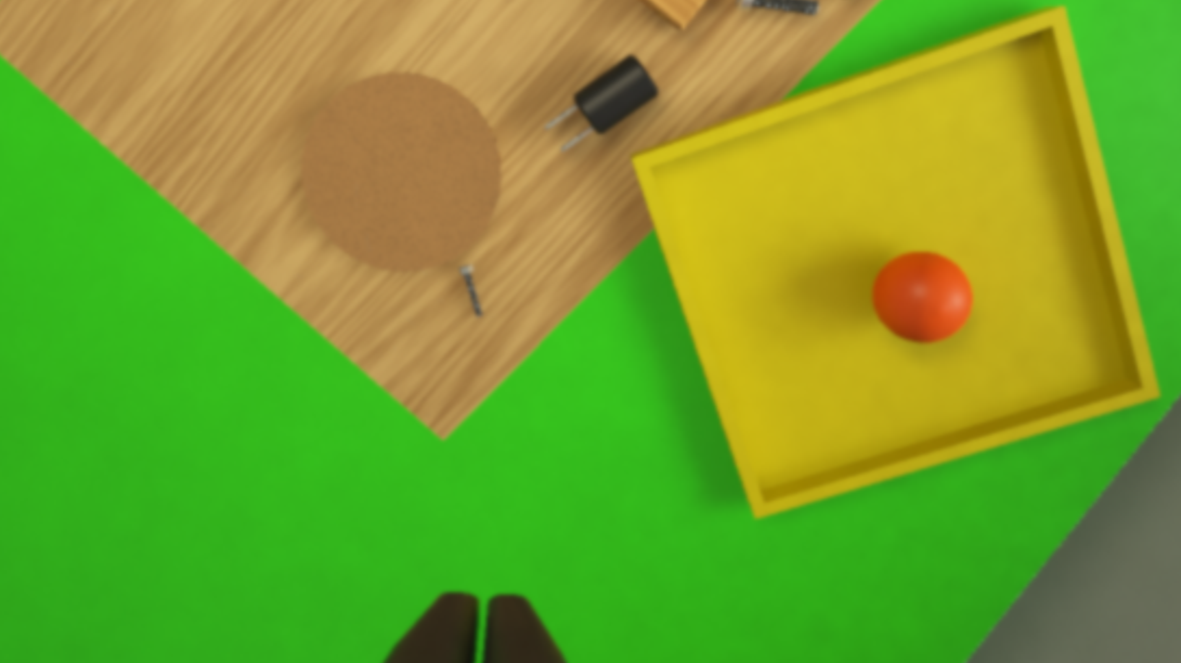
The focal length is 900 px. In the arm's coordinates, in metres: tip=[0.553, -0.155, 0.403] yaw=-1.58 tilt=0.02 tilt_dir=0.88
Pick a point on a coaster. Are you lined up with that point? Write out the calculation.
Coaster: pixel (401, 172)
Where the gripper would land: (533, 220)
Gap right in the picture ≈ -0.065 m
Gap up in the picture ≈ 0.022 m
Picture right, in the arm's axes = (cos(yaw), sin(yaw)) = (cos(-1.58), sin(-1.58)) = (-0.009, -1.000)
Picture up, in the arm's axes = (-sin(yaw), cos(yaw)) = (1.000, -0.009)
Move = gap right · picture right + gap up · picture up = -0.065 · (-0.009, -1.000) + 0.022 · (1.000, -0.009) = (0.023, 0.065) m
New position = tip + move = (0.553, -0.155) + (0.023, 0.065) = (0.576, -0.090) m
Distance to move = √(0.023² + 0.065²) = 0.069 m
Lined up (within 0.02 m)? 0.069 ≥ 0.02, so no
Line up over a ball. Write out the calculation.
Ball: pixel (922, 297)
Where the gripper would land: (533, 220)
Gap right in the picture ≈ 0.173 m
Gap up in the picture ≈ -0.020 m
Picture right, in the arm's axes = (cos(yaw), sin(yaw)) = (cos(-1.58), sin(-1.58)) = (-0.009, -1.000)
Picture up, in the arm's axes = (-sin(yaw), cos(yaw)) = (1.000, -0.009)
Move = gap right · picture right + gap up · picture up = 0.173 · (-0.009, -1.000) + (-0.020) · (1.000, -0.009) = (-0.022, -0.173) m
New position = tip + move = (0.553, -0.155) + (-0.022, -0.173) = (0.531, -0.328) m
Distance to move = √((-0.022)² + (-0.173)²) = 0.174 m
Lined up before moving (within 0.02 m)? 0.174 ≥ 0.02, so no
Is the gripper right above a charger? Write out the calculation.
Charger: pixel (612, 96)
Where the gripper would land: (533, 220)
Gap right in the picture ≈ 0.034 m
Gap up in the picture ≈ 0.063 m
Picture right, in the arm's axes = (cos(yaw), sin(yaw)) = (cos(-1.58), sin(-1.58)) = (-0.009, -1.000)
Picture up, in the arm's axes = (-sin(yaw), cos(yaw)) = (1.000, -0.009)
Move = gap right · picture right + gap up · picture up = 0.034 · (-0.009, -1.000) + 0.063 · (1.000, -0.009) = (0.063, -0.035) m
New position = tip + move = (0.553, -0.155) + (0.063, -0.035) = (0.616, -0.190) m
Distance to move = √(0.063² + (-0.035)²) = 0.072 m
Lined up (within 0.02 m)? 0.072 ≥ 0.02, so no
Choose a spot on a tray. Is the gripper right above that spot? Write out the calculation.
Tray: pixel (878, 191)
Where the gripper would land: (533, 220)
Gap right in the picture ≈ 0.165 m
Gap up in the picture ≈ 0.020 m
Picture right, in the arm's axes = (cos(yaw), sin(yaw)) = (cos(-1.58), sin(-1.58)) = (-0.009, -1.000)
Picture up, in the arm's axes = (-sin(yaw), cos(yaw)) = (1.000, -0.009)
Move = gap right · picture right + gap up · picture up = 0.165 · (-0.009, -1.000) + 0.020 · (1.000, -0.009) = (0.019, -0.165) m
New position = tip + move = (0.553, -0.155) + (0.019, -0.165) = (0.572, -0.320) m
Distance to move = √(0.019² + (-0.165)²) = 0.166 m
Lined up (within 0.02 m)? 0.166 ≥ 0.02, so no
